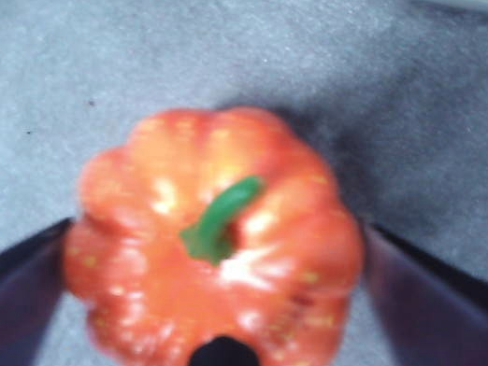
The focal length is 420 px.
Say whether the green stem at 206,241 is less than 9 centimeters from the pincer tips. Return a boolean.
True
